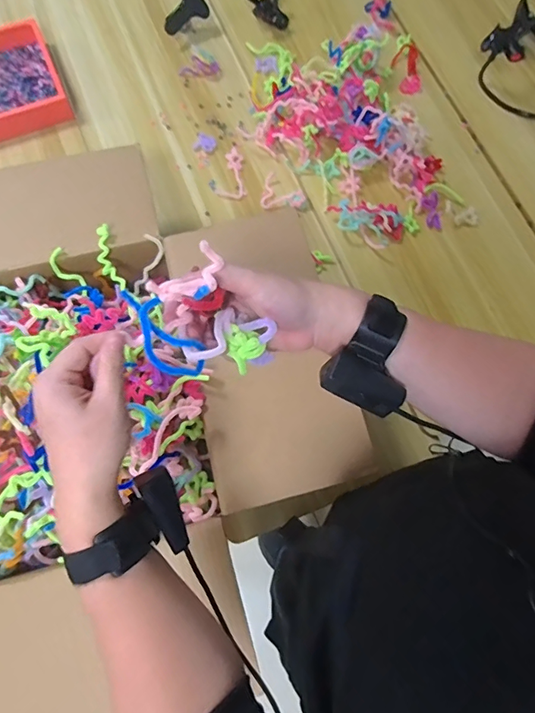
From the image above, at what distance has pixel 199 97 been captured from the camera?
1095 millimetres

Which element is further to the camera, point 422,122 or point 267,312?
point 422,122

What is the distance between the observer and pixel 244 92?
108.4cm

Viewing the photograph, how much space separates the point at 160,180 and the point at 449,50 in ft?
2.80

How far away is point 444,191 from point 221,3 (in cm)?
79.0

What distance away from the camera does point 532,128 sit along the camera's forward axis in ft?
3.48

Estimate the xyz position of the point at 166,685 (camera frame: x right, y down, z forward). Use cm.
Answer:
(-7.5, 24.5, 33.7)

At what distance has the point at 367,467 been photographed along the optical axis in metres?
0.61

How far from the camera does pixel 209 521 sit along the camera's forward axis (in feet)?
1.96

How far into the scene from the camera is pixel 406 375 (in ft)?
1.31

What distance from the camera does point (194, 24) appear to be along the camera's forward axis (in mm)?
1173

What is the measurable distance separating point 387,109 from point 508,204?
1.130ft

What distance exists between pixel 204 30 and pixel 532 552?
135.6 centimetres

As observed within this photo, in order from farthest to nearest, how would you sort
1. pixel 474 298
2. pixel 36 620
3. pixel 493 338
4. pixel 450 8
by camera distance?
1. pixel 450 8
2. pixel 474 298
3. pixel 36 620
4. pixel 493 338

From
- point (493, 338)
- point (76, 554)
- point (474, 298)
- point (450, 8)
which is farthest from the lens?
point (450, 8)

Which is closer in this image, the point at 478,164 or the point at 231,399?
the point at 231,399

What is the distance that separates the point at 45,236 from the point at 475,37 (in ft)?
3.98

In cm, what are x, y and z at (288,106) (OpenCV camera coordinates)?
(4.6, -54.6, 97.3)

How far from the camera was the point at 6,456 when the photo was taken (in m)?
0.58

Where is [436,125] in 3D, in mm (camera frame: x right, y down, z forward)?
(405, -554, 1069)

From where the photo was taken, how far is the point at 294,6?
1.20 metres

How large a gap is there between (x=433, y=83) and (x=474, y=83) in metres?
0.10

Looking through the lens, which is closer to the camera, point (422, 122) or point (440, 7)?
point (422, 122)
